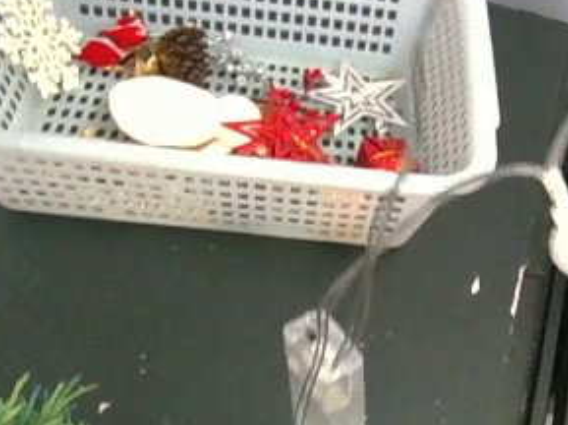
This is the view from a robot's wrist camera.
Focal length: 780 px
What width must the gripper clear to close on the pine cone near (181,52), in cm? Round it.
about 4 centimetres
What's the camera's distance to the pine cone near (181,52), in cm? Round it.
about 58 centimetres
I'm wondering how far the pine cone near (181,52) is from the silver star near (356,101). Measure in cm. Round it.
about 14 centimetres
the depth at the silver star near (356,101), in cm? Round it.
about 60 centimetres
